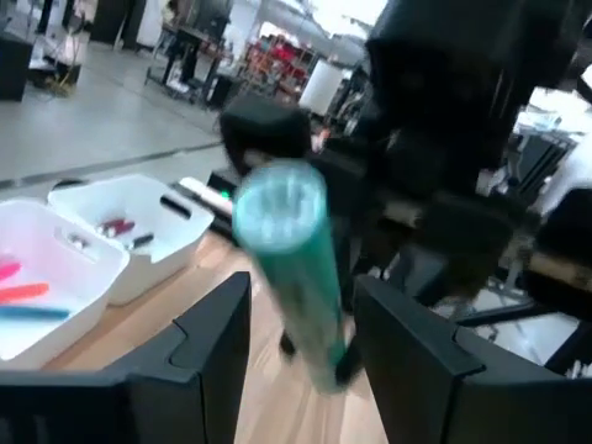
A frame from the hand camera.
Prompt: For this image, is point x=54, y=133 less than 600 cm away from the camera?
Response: yes

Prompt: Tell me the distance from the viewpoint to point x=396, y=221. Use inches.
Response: 7.1 in

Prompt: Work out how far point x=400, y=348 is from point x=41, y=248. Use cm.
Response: 44.7 cm

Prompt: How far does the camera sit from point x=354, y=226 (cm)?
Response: 16.8 cm

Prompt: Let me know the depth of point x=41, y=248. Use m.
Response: 0.415 m

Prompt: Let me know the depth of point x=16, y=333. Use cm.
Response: 34.5 cm

